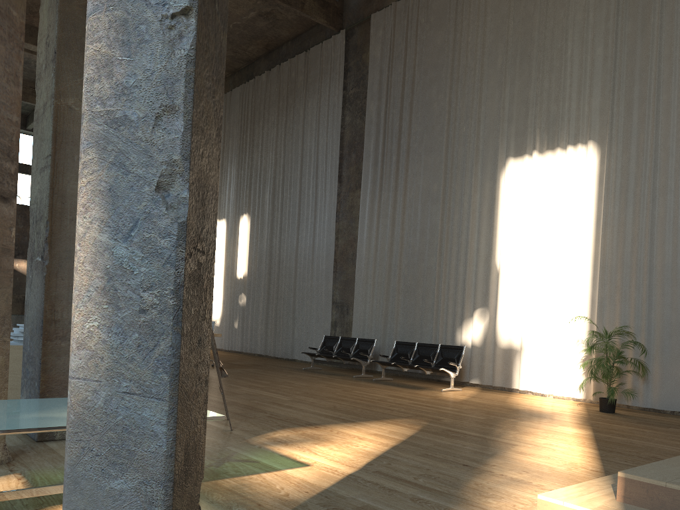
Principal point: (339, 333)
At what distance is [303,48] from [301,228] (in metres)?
5.24

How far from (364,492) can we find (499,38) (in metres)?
10.6

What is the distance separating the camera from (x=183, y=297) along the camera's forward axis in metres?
1.66

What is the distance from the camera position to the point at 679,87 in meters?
8.85

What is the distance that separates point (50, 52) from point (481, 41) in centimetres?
935

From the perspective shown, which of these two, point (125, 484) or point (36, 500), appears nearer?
point (125, 484)

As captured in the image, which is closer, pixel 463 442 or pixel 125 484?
pixel 125 484

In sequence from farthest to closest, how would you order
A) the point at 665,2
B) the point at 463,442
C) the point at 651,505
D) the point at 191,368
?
the point at 665,2 → the point at 463,442 → the point at 651,505 → the point at 191,368

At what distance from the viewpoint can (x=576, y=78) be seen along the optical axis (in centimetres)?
1012

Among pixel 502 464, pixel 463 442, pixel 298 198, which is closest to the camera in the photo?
pixel 502 464

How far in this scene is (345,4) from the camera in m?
15.2

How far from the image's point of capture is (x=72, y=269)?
484 centimetres

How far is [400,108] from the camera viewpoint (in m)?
13.3

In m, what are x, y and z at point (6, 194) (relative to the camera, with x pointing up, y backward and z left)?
(0.95, -3.95, 2.26)

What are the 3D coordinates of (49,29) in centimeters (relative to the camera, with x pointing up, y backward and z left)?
(253, -484, 241)

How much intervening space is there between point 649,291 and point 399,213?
5849 millimetres

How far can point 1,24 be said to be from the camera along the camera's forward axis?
12.5ft

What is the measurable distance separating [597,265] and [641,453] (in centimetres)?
485

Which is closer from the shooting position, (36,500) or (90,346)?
(90,346)

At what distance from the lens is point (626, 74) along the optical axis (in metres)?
9.49

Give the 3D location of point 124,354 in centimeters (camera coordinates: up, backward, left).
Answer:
(-6, -165, 61)

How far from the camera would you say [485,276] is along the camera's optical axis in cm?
1143

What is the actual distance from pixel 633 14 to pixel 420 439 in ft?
26.8
